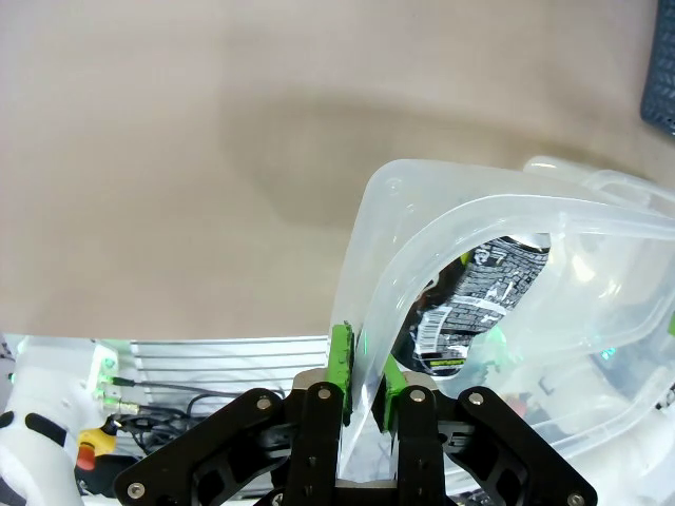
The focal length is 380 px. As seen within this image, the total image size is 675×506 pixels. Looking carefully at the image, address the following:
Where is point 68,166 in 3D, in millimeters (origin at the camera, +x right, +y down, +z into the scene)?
(-211, -72, 242)

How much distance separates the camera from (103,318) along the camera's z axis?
0.32 m

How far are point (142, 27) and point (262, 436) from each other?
0.861 feet

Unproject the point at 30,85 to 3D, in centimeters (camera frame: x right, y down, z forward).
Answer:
(-23.2, -13.0, 19.9)

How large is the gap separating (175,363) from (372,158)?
0.45 metres

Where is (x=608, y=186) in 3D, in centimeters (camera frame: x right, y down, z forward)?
(33.0, -8.8, 37.9)

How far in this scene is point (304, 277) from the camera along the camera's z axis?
0.35m

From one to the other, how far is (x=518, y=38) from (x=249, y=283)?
12.92 inches

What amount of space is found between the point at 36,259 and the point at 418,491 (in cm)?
35.5

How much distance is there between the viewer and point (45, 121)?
21.8cm

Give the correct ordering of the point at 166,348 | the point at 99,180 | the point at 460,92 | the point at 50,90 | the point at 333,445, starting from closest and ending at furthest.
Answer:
the point at 333,445 < the point at 50,90 < the point at 99,180 < the point at 460,92 < the point at 166,348

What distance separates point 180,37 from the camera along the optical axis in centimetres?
21.9

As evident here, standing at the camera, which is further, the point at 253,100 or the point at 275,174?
the point at 275,174

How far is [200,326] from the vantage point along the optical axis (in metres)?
0.35

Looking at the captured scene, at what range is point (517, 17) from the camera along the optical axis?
0.26 meters

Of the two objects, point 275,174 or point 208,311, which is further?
point 208,311

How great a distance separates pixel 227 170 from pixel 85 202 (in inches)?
4.83

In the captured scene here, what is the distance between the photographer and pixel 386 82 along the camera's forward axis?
10.73 inches

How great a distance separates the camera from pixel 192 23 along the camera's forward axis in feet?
0.71

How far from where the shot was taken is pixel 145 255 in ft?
0.98

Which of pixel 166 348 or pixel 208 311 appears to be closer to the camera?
pixel 208 311

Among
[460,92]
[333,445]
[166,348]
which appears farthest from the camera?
[166,348]

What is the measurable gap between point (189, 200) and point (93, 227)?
8.9 cm
